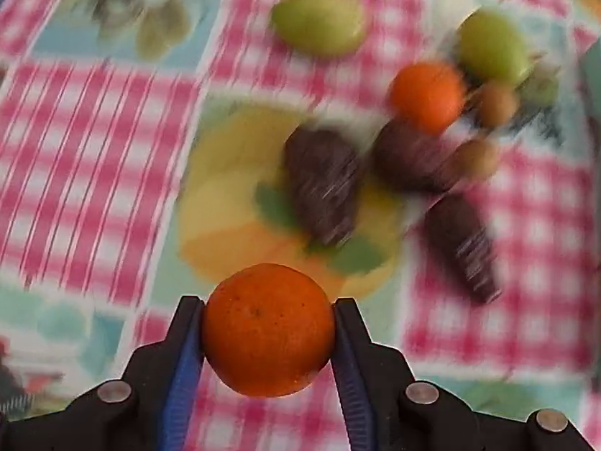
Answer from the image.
Please work out how wide the orange at column 268, row 320 is. (in mm) Answer in JSON.
=> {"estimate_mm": 33}
Compare the orange at column 268, row 320 with the green pear-like fruit at column 320, row 21: which one is closer to the camera? Answer in JSON.
=> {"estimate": "orange"}
